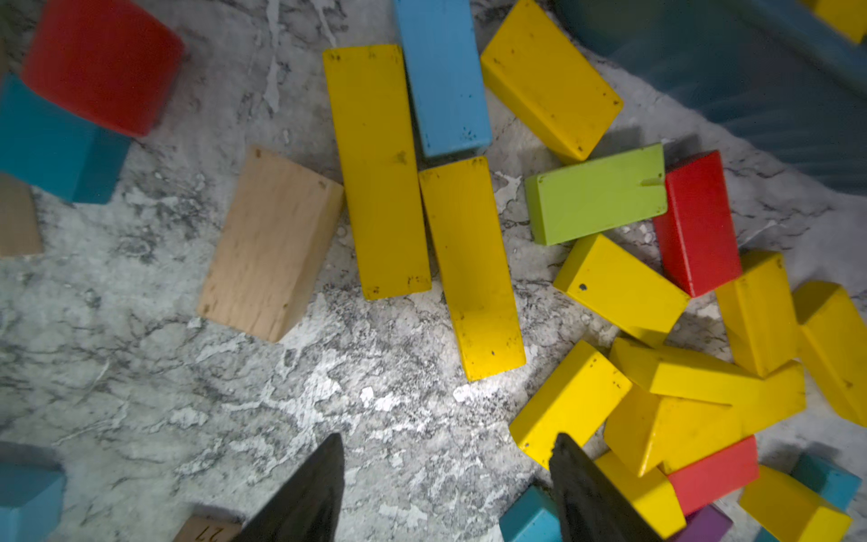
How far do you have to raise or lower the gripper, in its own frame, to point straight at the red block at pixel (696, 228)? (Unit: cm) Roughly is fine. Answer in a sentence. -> In the gripper's frame, the vertical correction needed to align with the red block at pixel (696, 228) is 4 centimeters up.
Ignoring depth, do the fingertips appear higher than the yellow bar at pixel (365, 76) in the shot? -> No.
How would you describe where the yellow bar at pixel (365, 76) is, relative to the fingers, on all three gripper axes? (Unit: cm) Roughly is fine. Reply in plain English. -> Looks like 3 centimeters to the left, 10 centimeters up and 7 centimeters forward.
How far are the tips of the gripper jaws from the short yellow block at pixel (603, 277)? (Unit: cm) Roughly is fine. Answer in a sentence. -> I estimate 10 centimeters.
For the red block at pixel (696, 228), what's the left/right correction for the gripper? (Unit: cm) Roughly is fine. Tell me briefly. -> Roughly 12 centimeters to the right.
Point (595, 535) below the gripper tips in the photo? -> Yes.
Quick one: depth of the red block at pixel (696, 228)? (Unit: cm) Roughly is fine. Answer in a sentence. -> Its depth is about 14 centimeters.
